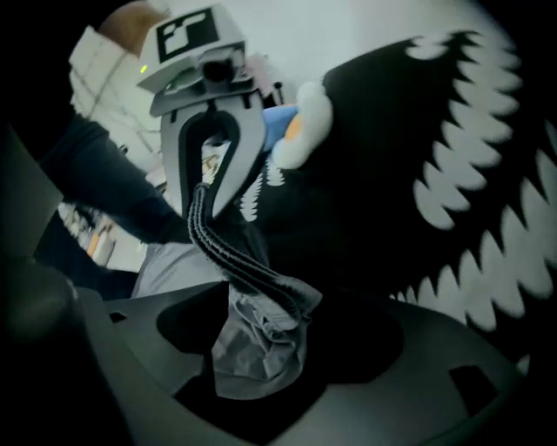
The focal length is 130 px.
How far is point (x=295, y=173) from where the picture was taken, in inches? 13.4
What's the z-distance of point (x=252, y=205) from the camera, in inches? 12.2
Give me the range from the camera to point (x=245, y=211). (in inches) 11.9
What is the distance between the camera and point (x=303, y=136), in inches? 12.5
